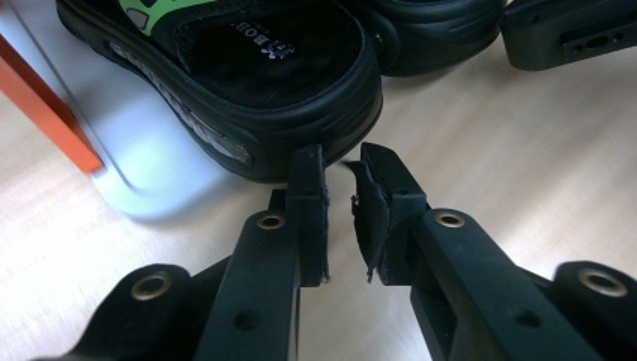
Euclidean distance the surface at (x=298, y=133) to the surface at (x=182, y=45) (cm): 5.1
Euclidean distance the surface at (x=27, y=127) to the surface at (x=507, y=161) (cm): 21.1
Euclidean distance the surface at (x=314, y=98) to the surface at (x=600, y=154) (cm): 13.9
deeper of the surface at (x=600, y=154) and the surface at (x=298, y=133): surface at (x=600, y=154)
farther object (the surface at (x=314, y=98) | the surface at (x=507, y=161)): surface at (x=507, y=161)
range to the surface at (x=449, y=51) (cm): 12.7
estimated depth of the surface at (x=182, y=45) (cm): 10.6
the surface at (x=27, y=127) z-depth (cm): 14.2
